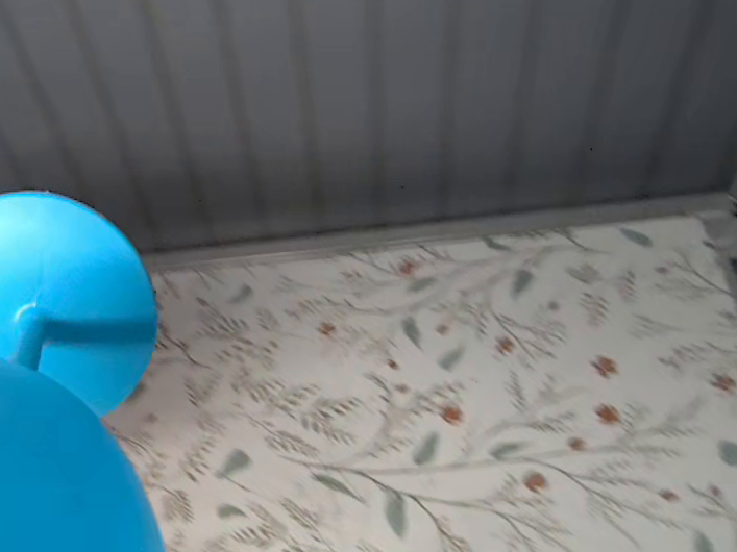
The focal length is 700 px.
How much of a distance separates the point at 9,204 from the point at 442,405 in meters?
0.441

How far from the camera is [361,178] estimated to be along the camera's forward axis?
2.235 feet

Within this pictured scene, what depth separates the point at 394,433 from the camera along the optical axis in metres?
0.561

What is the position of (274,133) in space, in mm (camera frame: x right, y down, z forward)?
(-88, -116, 636)

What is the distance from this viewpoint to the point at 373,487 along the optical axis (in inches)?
20.97

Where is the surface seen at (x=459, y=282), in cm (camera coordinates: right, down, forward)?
(6.9, 0.8, 65.1)

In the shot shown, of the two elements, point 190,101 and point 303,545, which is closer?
point 303,545

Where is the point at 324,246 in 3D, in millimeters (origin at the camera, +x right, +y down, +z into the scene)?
(-48, -25, 690)

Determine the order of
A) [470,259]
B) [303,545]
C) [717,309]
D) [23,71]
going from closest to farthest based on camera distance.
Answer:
[303,545]
[23,71]
[717,309]
[470,259]

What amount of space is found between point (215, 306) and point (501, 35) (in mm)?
310

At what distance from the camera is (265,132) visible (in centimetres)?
63.5

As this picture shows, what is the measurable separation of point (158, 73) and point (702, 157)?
1.518ft

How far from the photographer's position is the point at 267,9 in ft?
1.817

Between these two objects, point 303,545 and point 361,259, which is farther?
point 361,259

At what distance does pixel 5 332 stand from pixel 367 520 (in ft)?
1.252

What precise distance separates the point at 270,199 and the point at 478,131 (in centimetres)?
19.1

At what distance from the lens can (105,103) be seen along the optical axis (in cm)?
59.5

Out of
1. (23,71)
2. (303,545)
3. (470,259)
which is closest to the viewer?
(303,545)

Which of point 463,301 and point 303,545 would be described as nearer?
point 303,545

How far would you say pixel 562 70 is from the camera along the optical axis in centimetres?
62.3

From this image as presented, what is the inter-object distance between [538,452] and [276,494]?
192mm

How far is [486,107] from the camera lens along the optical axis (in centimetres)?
64.0

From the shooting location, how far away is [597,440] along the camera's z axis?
1.816 ft
